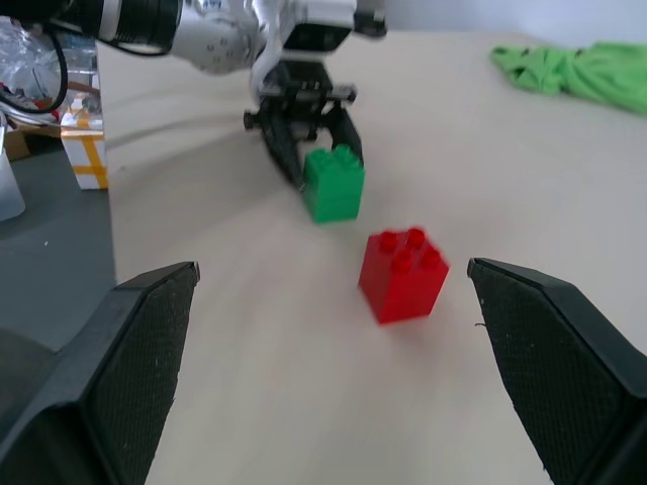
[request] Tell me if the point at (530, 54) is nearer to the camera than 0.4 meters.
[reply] Nope.
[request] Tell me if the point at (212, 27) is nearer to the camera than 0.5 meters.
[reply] Yep.
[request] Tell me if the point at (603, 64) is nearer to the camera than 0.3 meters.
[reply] Nope.
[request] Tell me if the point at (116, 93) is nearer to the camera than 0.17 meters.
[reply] Nope.
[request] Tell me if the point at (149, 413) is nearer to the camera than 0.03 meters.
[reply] Nope.
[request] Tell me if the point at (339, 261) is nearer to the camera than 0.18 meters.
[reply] Nope.
